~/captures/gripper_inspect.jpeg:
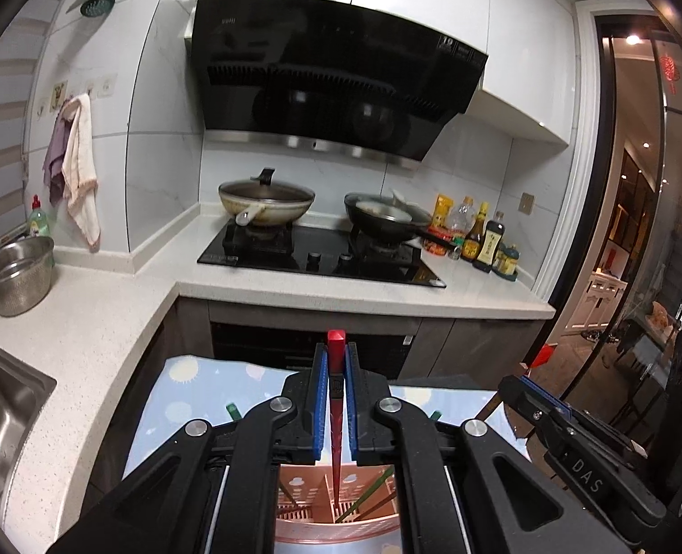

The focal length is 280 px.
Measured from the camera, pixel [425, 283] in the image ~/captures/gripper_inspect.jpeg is 0.850 metres away.
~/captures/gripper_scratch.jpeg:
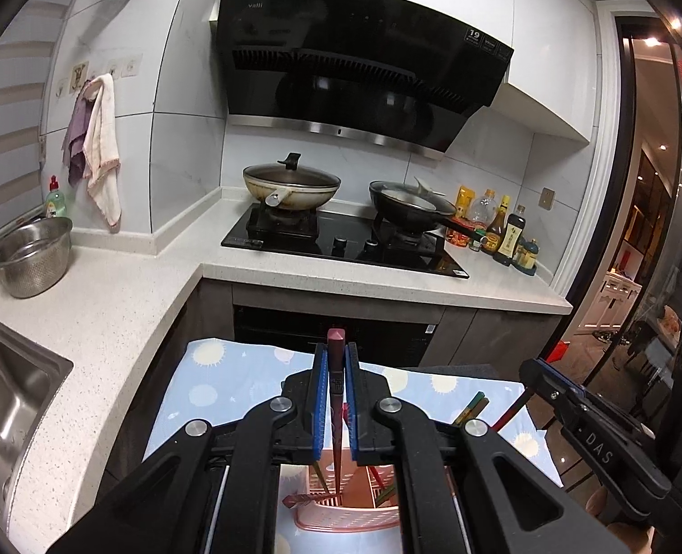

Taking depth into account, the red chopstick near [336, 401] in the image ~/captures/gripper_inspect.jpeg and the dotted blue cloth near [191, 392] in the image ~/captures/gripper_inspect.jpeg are 0.405 metres apart.
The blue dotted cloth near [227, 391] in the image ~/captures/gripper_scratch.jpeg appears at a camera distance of 0.391 metres.
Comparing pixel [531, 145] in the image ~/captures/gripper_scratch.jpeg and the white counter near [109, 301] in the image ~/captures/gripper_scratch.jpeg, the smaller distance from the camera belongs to the white counter near [109, 301] in the image ~/captures/gripper_scratch.jpeg.
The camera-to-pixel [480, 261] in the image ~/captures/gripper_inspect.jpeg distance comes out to 1.099 metres.
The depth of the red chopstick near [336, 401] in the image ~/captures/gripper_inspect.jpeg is 0.118 metres.
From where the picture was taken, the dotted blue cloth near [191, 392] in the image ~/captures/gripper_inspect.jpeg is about 0.399 metres away.
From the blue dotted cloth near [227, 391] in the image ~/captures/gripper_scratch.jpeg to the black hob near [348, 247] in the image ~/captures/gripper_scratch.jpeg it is 0.571 metres.
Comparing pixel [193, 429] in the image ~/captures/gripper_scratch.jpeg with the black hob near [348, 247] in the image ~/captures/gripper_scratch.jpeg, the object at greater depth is the black hob near [348, 247] in the image ~/captures/gripper_scratch.jpeg.
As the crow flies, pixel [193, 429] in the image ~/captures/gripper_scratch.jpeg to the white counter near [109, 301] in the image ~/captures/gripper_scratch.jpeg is 0.546 metres.
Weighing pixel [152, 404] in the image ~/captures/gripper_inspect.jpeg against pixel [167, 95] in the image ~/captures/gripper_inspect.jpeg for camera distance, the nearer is pixel [152, 404] in the image ~/captures/gripper_inspect.jpeg.
